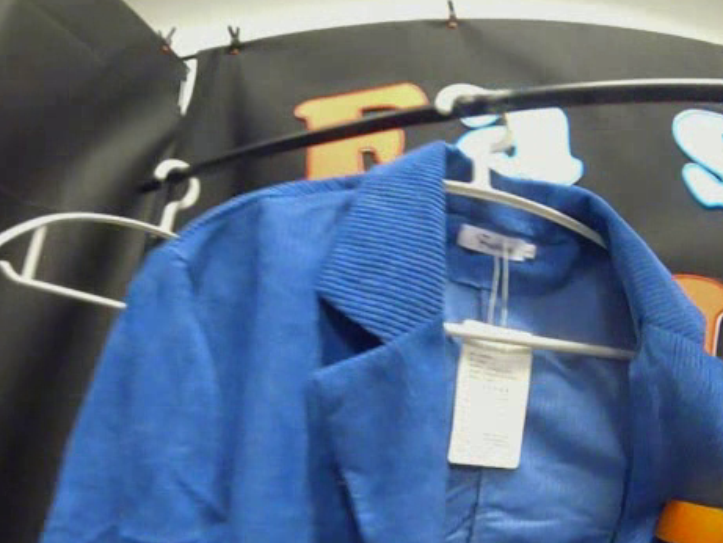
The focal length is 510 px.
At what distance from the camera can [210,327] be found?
255 millimetres

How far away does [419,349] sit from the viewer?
0.240 metres

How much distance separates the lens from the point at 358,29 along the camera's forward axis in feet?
3.545

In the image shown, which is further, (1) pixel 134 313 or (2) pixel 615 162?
(2) pixel 615 162

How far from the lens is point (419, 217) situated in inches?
10.62

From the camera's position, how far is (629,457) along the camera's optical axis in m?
0.252

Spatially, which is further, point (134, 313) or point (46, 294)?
point (46, 294)

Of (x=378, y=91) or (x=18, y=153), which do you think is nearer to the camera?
(x=18, y=153)

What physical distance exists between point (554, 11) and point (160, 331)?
3.816 ft

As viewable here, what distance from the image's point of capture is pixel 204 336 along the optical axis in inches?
9.95

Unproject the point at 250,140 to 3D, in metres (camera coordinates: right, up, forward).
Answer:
(-0.230, 0.332, 1.048)

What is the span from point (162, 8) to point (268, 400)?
266.8 centimetres

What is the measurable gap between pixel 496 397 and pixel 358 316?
0.304ft

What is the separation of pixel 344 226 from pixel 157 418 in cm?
15.2

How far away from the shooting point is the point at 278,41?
3.772 ft

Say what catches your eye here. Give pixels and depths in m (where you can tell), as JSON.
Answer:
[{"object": "black rail", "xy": [678, 93]}, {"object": "blue corduroy jacket", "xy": [270, 468], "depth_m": 0.219}, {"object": "empty white hanger", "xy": [50, 250]}]

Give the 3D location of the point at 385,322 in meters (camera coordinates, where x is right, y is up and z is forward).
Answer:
(0.012, -0.028, 0.246)

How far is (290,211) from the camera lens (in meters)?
0.278
